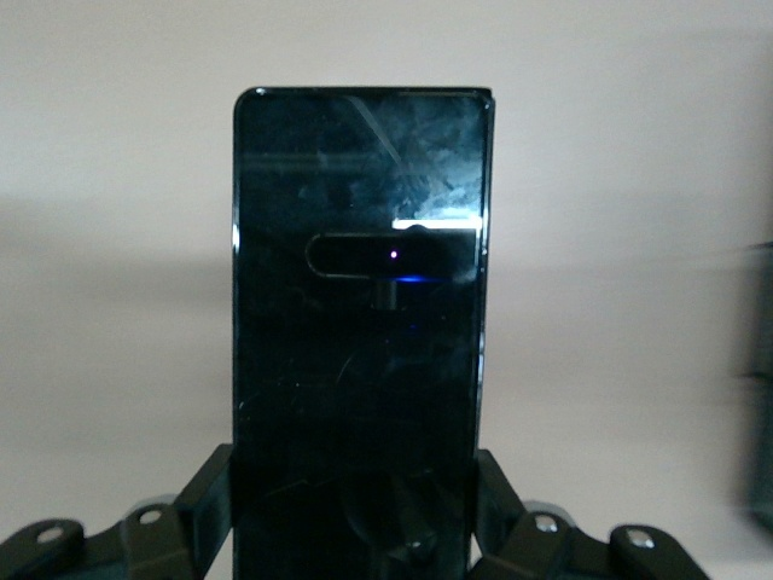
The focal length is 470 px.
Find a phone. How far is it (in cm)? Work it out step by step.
Location: (360, 184)
Endpoints: (233, 334), (482, 334)
Apparent span = 482 - 233 = 249 px
Real span ≈ 6.4 cm
Distance from the camera = focal length * real span / apparent span = 470 * 6.4 / 249 = 12.1 cm
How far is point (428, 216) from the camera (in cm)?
11.7
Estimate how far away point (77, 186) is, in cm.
29.5
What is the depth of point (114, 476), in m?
0.32
